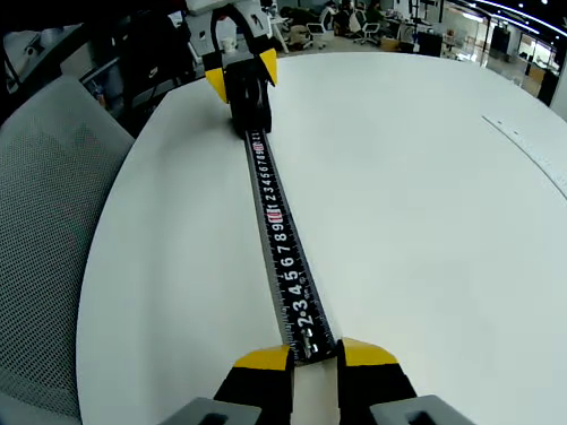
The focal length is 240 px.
Input: Depth of the point at 305,34 from the viewer?
Output: 342.4 cm
Input: Depth of the blade near 282,252 from the viewer?
Output: 15.3 cm
Input: Depth of the point at 146,123 from the viewer?
Output: 40.6 cm
Input: Depth of the point at 197,112 from the viewer?
Output: 37.3 cm
